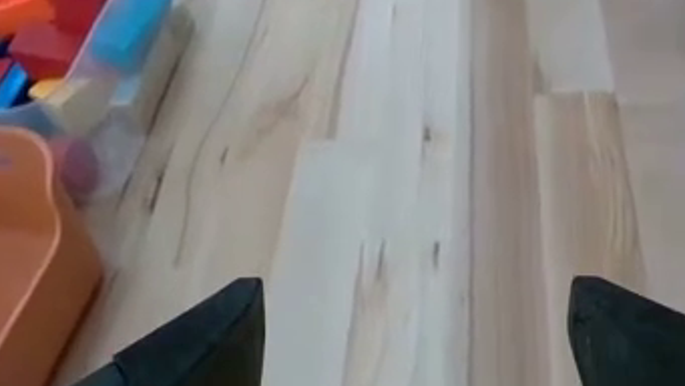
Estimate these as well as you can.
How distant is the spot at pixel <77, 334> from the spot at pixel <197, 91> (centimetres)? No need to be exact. 17 centimetres
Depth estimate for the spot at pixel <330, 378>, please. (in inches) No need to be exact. 11 inches
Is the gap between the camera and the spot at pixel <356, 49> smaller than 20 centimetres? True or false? false
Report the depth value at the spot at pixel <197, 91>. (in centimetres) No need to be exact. 42 centimetres
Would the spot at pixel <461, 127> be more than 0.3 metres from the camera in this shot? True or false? true
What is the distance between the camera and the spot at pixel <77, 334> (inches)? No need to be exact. 13 inches
